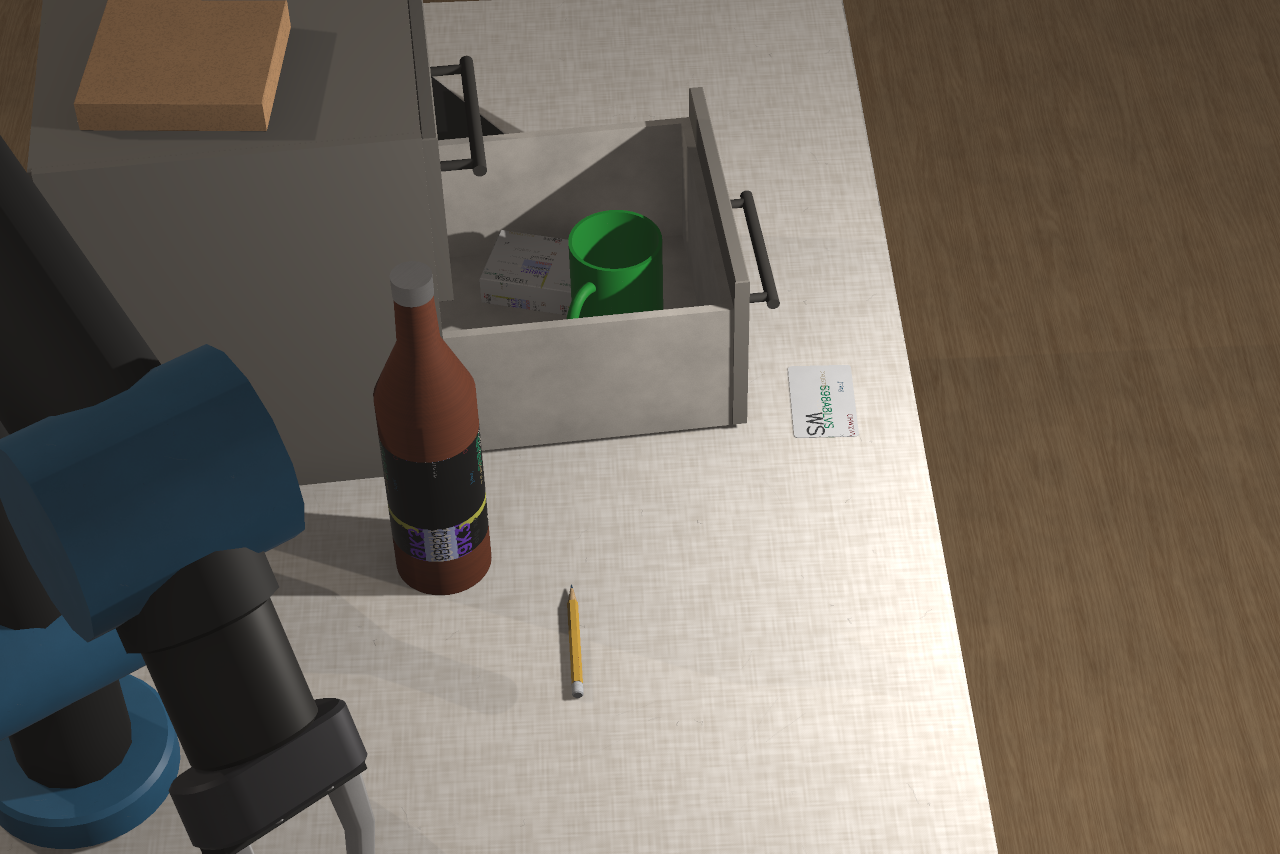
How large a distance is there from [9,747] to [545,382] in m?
0.505

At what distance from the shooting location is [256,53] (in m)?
1.715

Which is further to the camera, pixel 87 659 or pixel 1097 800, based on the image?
pixel 1097 800

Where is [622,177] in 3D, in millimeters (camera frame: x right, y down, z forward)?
(-15, -220, 2059)

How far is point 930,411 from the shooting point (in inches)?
111.94

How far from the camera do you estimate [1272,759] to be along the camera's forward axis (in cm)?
246.7

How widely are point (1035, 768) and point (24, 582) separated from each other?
1.273m

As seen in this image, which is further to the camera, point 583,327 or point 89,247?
point 583,327

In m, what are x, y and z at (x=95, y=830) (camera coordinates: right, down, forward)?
(-0.386, 0.286, 1.653)

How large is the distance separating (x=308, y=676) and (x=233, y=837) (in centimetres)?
61.8

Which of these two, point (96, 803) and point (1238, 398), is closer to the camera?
point (96, 803)

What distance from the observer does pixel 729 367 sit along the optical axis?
1900 mm

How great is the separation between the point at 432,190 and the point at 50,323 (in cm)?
59.3

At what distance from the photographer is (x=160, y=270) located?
173.7 cm

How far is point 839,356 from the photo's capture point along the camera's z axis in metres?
2.013

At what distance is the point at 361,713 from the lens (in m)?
1.748

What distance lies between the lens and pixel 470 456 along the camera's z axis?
5.718ft

